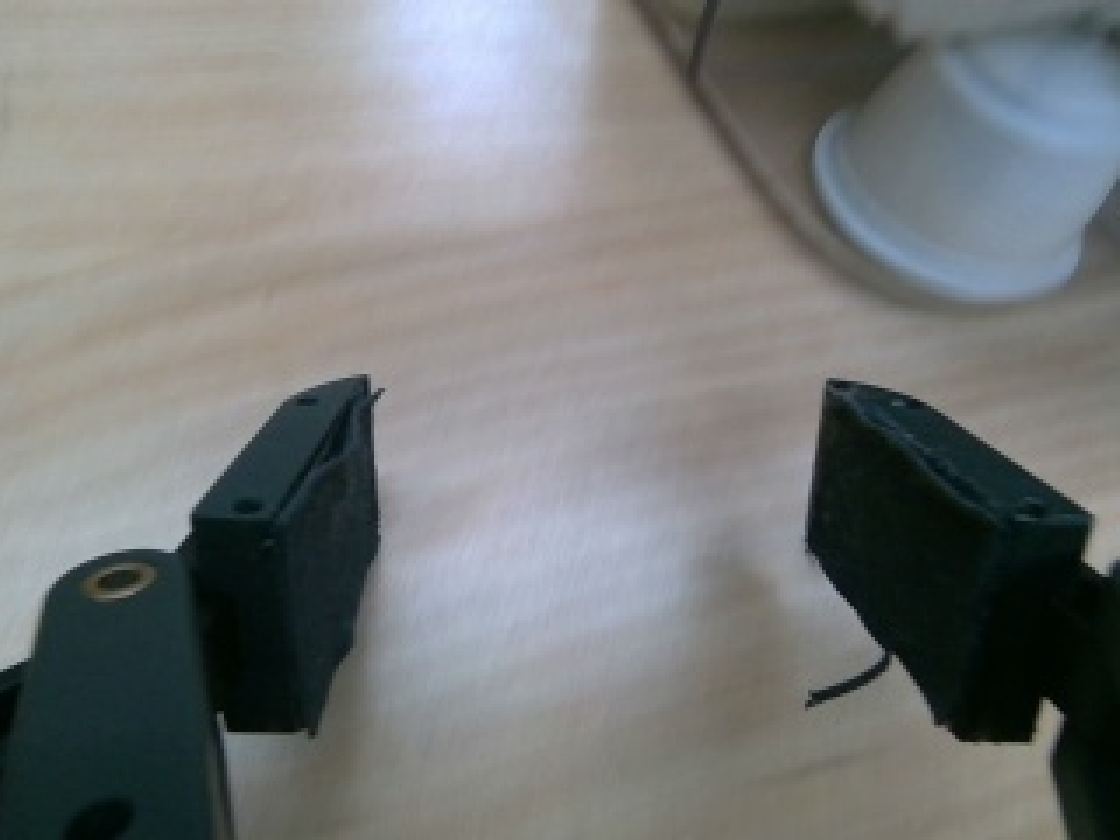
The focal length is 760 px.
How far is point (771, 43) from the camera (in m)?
0.172
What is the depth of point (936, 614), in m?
0.071
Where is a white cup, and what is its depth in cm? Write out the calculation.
Position in the image: (971, 166)
Opposite edges: (875, 95), (1097, 206)
Span in the image = √((1097 - 875)² + (206 - 95)²) = 248 px
Physical span ≈ 4.2 cm
Distance = focal length × physical span / span in the image = 760 × 4.2 / 248 = 12.9 cm
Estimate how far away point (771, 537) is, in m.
0.115
